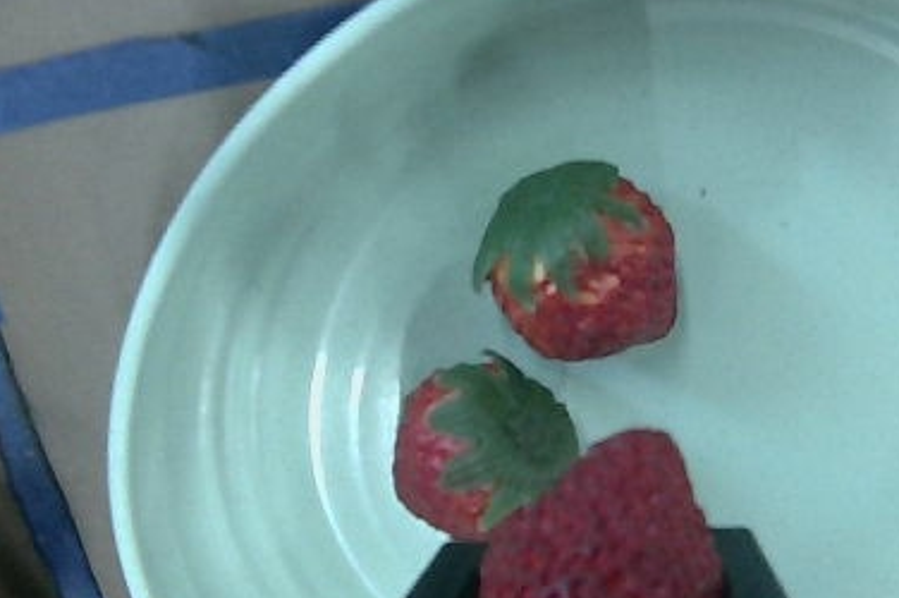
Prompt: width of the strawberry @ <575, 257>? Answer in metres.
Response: 0.031 m.

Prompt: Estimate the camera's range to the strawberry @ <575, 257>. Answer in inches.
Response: 6.6 in.

